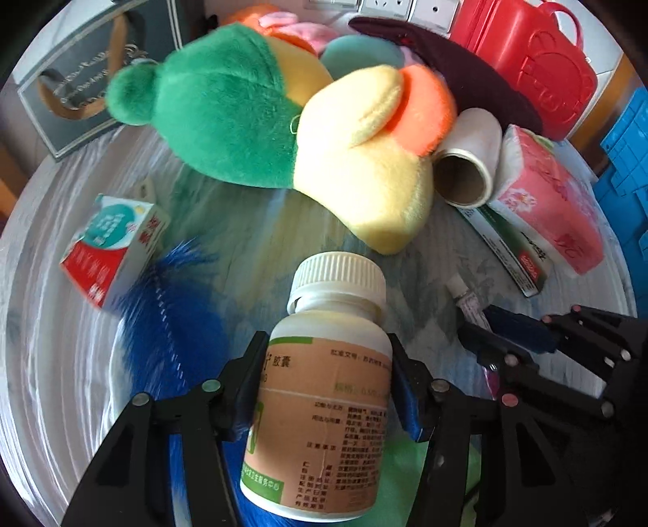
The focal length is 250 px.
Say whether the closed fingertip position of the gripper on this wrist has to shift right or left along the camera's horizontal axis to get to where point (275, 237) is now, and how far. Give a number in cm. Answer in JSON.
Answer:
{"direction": "left", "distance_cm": 2.8}

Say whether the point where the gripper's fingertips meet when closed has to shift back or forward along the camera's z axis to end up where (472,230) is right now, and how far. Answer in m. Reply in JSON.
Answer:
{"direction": "forward", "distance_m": 0.040}

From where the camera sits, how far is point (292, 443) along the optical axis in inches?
2.50

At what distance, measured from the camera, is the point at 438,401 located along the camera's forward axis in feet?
0.223

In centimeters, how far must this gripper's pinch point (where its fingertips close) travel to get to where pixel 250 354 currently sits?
4.8

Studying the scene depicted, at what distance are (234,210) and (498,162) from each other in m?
0.193

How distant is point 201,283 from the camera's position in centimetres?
13.2

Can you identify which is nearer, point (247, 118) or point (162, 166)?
point (247, 118)

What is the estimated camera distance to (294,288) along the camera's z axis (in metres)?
0.106

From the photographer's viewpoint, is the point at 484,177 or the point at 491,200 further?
the point at 491,200

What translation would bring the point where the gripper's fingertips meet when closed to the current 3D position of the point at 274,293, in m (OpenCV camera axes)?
(-0.026, -0.024, 0.005)

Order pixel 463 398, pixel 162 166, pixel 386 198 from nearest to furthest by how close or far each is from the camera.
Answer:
pixel 463 398
pixel 386 198
pixel 162 166

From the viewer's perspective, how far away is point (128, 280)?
0.350ft

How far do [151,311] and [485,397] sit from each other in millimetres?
210

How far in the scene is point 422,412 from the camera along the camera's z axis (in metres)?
0.068

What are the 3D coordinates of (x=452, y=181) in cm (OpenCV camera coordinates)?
(8.8, -6.3, 14.6)

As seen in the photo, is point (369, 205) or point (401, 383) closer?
point (401, 383)

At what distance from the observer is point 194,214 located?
150mm

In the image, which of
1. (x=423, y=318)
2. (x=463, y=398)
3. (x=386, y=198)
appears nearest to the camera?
(x=463, y=398)

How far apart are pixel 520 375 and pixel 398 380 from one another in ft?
0.214

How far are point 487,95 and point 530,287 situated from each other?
16.9cm

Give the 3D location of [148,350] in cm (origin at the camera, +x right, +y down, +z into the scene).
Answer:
(-9.3, 4.0, 10.4)

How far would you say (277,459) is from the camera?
0.202 ft

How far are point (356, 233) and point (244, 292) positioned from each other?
0.229 feet

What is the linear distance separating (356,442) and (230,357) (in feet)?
0.259

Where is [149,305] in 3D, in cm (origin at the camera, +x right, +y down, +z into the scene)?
(-9.6, 1.8, 11.3)

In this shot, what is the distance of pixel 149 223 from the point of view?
0.117m
